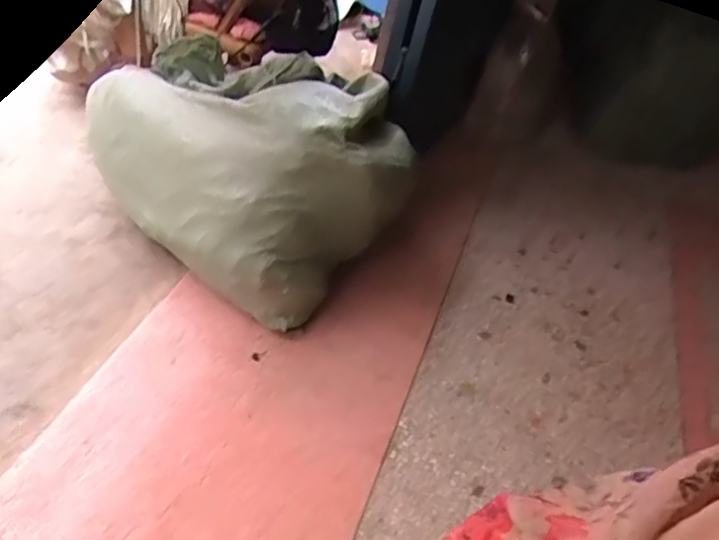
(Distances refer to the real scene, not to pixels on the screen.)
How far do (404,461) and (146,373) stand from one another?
476mm

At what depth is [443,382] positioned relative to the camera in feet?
4.009

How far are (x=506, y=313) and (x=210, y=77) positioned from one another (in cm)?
87.0

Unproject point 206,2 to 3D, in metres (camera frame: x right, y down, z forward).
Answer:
(-0.393, -0.686, 1.577)

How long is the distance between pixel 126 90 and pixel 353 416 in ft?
2.518

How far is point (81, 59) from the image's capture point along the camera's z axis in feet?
5.439

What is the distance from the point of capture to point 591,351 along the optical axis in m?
1.406

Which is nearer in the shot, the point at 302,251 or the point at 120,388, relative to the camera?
the point at 120,388

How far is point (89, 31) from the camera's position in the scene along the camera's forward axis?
1.620 metres

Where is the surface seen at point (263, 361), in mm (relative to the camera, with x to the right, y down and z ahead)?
(-179, 171, 1148)

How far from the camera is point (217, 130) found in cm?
111.9

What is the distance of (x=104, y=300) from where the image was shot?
120.5 cm

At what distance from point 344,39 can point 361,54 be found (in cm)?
12.6

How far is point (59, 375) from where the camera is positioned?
3.489ft

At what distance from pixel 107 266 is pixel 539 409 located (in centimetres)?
92.1

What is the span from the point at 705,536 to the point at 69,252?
4.130 ft

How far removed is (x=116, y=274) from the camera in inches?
49.19

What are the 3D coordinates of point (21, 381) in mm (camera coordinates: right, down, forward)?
(-567, 187, 1035)

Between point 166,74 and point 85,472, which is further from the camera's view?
point 166,74

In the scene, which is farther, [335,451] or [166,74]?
[166,74]

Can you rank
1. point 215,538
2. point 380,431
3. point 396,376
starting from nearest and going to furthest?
point 215,538, point 380,431, point 396,376

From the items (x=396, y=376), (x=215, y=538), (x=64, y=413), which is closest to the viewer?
(x=215, y=538)

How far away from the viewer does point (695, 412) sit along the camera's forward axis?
1.442m
